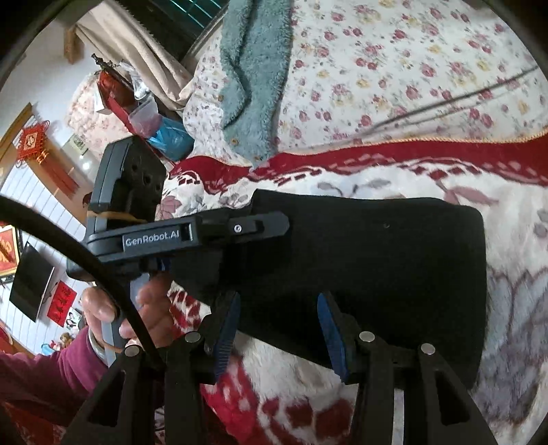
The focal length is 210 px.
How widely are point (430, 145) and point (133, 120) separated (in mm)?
1223

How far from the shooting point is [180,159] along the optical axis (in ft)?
3.90

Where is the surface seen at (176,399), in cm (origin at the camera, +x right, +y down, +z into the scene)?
(-2.8, 4.4, 4.2)

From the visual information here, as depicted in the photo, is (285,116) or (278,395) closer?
(278,395)

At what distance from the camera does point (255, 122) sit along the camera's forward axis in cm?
51.2

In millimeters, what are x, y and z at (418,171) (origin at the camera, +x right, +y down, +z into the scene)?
(187, -93, 220)

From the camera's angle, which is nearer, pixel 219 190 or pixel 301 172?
pixel 301 172

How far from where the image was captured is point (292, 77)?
0.41 metres

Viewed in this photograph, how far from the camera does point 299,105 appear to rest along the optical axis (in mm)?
426

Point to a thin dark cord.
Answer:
(445, 99)

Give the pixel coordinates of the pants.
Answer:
(376, 256)

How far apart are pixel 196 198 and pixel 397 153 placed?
2.001 ft

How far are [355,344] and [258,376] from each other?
139mm

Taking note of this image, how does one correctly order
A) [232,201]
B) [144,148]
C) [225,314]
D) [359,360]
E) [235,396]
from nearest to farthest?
[359,360] → [225,314] → [144,148] → [235,396] → [232,201]

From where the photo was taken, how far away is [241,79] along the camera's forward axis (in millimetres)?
477

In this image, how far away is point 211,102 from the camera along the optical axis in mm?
692

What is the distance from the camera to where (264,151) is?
55.0 centimetres

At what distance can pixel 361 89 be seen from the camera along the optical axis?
30.9cm

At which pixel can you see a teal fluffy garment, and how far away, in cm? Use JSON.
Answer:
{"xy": [253, 85], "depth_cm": 47.9}

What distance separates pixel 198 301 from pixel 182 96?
1.04m

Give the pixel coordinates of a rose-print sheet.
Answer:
[411, 68]
